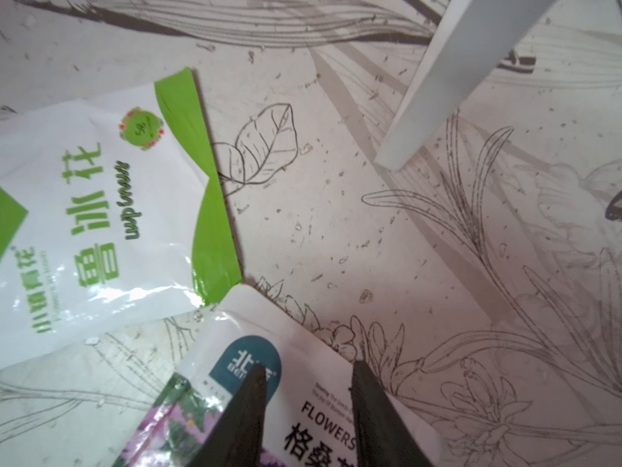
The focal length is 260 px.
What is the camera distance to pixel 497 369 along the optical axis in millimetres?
121

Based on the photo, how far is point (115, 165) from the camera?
0.121 metres

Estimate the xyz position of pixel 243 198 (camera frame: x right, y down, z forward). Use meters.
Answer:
(-0.032, -0.015, 0.124)

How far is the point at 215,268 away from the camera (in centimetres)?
11.6

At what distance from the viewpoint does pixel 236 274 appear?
0.117 metres

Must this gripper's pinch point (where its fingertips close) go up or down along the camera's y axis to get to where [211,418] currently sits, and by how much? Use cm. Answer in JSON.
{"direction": "down", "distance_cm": 2.0}

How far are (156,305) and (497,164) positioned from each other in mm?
172

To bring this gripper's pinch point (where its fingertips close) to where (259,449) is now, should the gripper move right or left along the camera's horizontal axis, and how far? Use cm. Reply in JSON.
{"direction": "left", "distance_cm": 1.7}

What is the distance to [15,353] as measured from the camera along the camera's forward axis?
10.8 centimetres

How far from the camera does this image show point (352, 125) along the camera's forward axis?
0.130 m

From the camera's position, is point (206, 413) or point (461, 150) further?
point (461, 150)

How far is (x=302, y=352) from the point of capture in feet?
0.382

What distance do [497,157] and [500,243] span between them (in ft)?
0.133

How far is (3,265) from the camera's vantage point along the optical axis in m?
0.110

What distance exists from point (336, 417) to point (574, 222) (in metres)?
0.143

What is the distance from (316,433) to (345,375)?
2.4cm

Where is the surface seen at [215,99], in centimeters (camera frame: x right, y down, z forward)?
(-4.7, -6.2, 12.8)

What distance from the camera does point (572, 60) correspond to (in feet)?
0.459

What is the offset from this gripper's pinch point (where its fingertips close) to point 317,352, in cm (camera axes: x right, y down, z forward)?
(0.3, 0.0, 2.1)

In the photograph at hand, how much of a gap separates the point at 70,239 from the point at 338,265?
118 mm

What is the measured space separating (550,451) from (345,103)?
175 mm

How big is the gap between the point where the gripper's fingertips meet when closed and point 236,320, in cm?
3.9

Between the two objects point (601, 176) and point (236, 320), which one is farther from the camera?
point (601, 176)

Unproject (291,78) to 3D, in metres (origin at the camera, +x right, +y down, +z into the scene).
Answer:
(-0.010, -0.073, 0.131)

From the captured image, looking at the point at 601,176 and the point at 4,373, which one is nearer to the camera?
the point at 4,373
